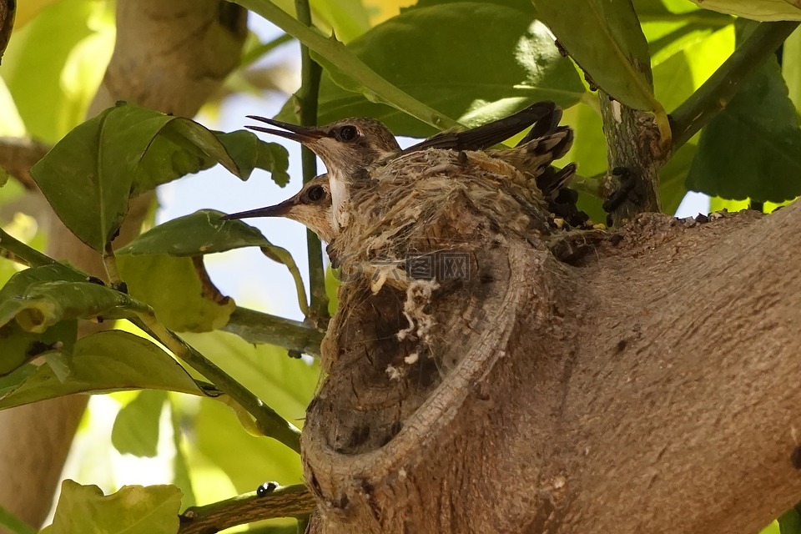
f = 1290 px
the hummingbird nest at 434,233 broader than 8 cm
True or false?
False
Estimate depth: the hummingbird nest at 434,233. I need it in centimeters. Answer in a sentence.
The distance from the camera to the hummingbird nest at 434,233 is 29.1 cm.
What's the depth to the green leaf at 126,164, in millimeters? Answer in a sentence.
The green leaf at 126,164 is at a depth of 295 mm.
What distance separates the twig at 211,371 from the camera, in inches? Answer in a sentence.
Measured from the camera, the twig at 211,371 is 11.4 in away.
